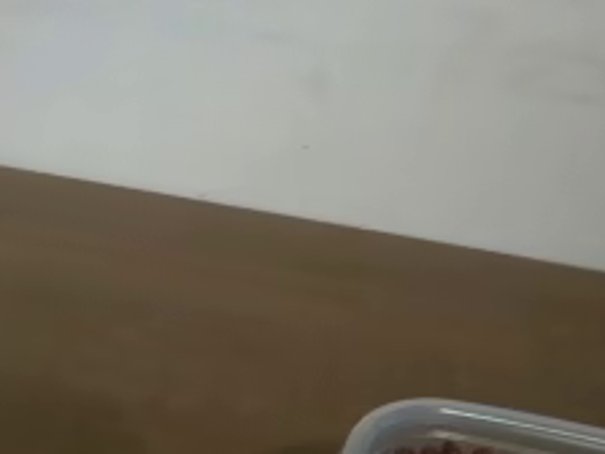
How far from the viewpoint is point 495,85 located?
583 mm

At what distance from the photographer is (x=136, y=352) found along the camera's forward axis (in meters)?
0.453

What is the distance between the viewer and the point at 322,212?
635 millimetres

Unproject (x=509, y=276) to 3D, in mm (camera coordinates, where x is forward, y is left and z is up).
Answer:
(596, -132, -34)

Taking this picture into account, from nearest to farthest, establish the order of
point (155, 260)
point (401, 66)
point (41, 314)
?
point (41, 314) → point (155, 260) → point (401, 66)

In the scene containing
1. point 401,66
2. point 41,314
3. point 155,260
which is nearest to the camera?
point 41,314

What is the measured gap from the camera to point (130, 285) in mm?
517

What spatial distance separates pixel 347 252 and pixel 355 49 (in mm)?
132

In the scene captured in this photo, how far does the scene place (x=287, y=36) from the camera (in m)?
0.590

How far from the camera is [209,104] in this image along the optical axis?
61.6 centimetres

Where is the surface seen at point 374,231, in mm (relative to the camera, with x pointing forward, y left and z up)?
(635, -48, -4)

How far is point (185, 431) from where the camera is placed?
1.312ft

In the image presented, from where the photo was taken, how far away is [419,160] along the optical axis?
0.610m

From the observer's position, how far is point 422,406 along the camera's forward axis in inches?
12.33

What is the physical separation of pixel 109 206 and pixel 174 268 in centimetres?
9.8

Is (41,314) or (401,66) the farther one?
(401,66)

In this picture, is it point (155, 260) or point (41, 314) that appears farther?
point (155, 260)

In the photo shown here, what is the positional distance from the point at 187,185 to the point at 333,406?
0.850 feet

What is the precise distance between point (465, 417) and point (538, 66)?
1.056 feet

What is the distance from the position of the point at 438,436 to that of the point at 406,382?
0.154 m

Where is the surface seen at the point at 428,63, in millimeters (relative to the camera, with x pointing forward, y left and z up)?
(584, -77, 104)

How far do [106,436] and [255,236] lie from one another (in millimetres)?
240
